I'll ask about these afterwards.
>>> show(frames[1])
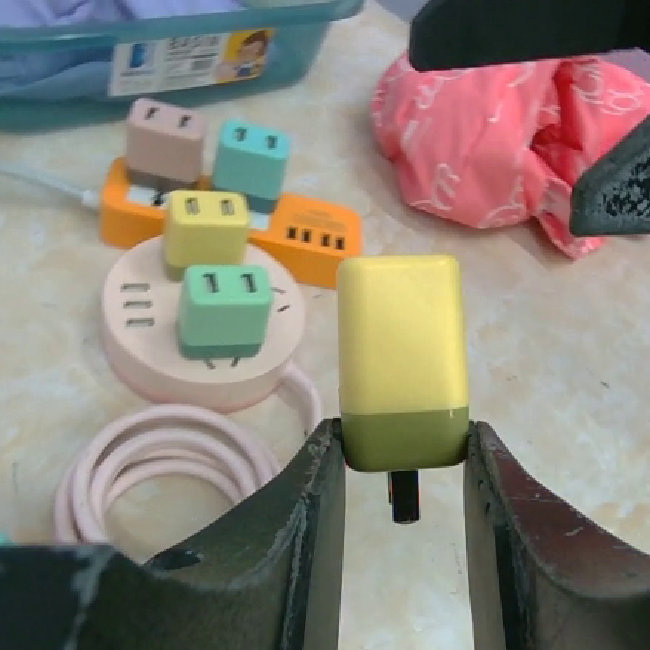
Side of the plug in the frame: left.
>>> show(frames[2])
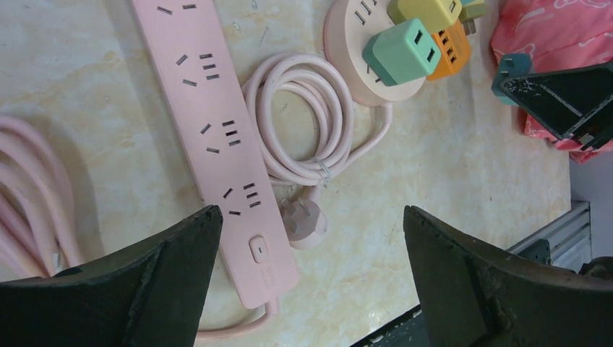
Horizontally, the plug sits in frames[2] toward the right.
